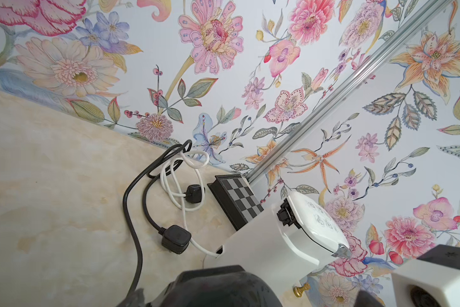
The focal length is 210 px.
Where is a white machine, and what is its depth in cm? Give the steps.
Location: (293, 239)
Edges: (253, 219), (294, 283)
Size in the image = sqrt((294 - 253)^2 + (283 - 219)^2) = 76 px
Physical size ≈ 12.9 cm
Distance = focal length * physical size / size in the image = 210 * 12.9 / 76 = 35.6 cm
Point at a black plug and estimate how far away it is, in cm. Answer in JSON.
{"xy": [193, 190], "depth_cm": 49.8}
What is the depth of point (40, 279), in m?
0.24
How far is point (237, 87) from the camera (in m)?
0.58
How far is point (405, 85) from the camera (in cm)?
68.7
